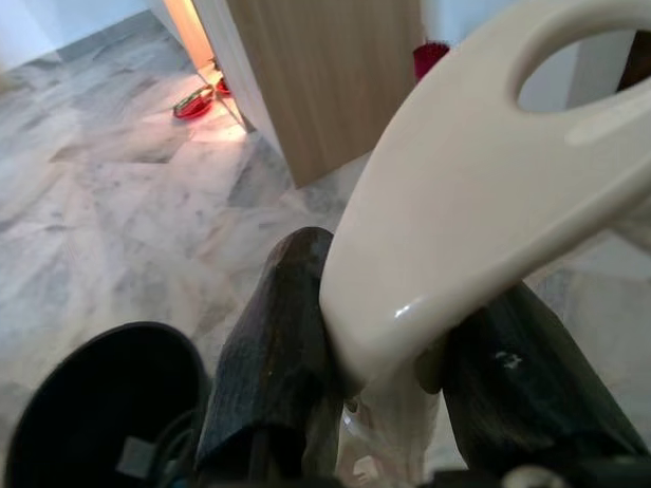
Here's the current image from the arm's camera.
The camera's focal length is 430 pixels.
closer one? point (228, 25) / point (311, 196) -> point (228, 25)
